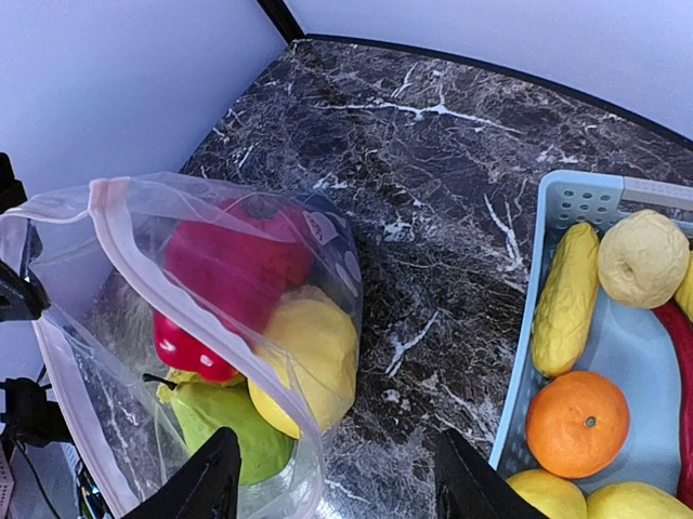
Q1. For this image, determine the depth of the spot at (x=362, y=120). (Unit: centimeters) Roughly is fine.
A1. 44 centimeters.

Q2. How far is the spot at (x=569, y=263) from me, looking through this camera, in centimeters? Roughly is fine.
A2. 24 centimeters.

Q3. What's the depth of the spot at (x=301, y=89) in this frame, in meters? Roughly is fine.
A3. 0.52 meters.

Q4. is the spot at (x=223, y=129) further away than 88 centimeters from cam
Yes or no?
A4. No.

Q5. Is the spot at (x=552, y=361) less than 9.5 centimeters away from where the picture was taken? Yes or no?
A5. No.

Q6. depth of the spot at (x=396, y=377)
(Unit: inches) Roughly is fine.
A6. 12 inches.

